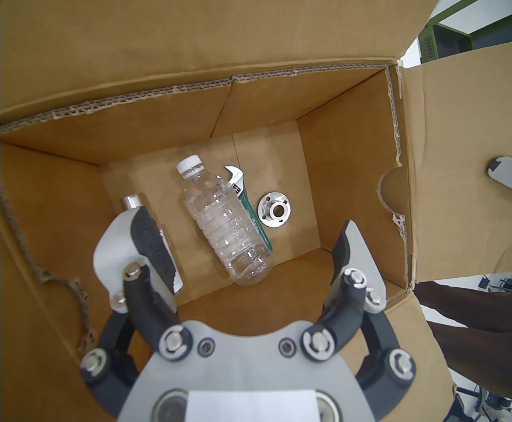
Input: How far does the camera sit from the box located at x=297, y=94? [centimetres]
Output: approximately 18.0 centimetres
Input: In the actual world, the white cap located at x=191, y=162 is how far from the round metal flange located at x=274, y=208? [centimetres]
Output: approximately 13.6 centimetres
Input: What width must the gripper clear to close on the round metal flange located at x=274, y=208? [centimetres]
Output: approximately 5.0 centimetres
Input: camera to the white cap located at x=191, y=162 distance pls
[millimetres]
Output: approximately 230 millimetres
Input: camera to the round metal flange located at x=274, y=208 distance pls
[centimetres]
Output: approximately 29.0 centimetres
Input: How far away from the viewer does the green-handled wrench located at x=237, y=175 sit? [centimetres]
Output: approximately 26.9 centimetres
